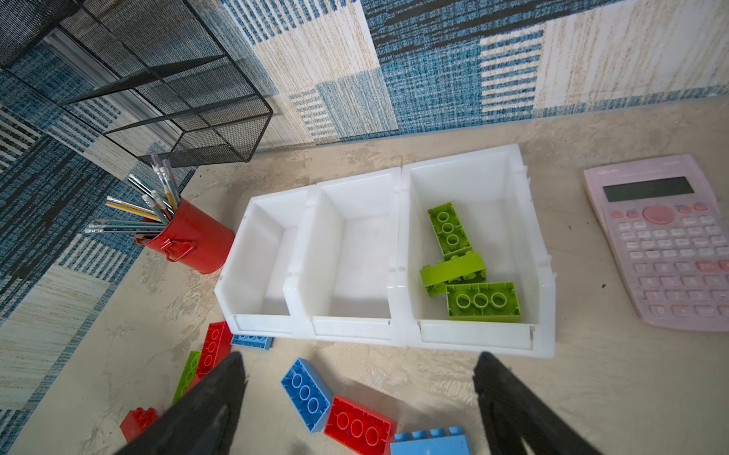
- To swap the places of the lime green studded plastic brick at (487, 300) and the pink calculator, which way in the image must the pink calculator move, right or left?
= left
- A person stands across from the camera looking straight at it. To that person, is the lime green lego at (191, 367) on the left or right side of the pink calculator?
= right
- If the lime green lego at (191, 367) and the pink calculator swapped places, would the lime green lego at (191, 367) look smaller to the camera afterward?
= no
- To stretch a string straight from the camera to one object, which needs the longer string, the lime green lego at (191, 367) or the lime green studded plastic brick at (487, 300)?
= the lime green lego
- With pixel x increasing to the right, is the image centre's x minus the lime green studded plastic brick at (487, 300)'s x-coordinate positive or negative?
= negative
